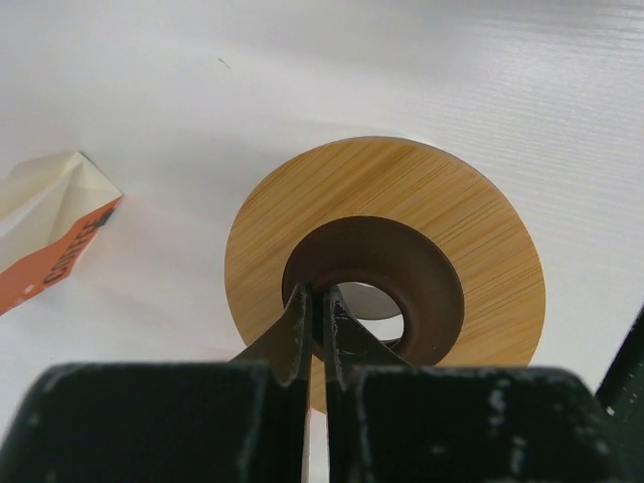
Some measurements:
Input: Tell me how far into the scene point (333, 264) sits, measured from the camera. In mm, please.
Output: 140 millimeters
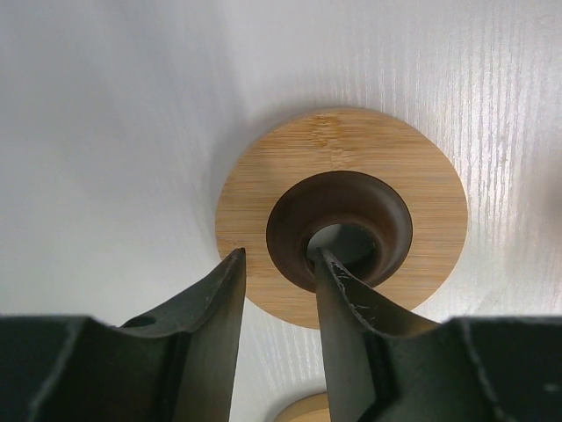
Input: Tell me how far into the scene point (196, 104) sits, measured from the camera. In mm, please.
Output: 151 millimeters
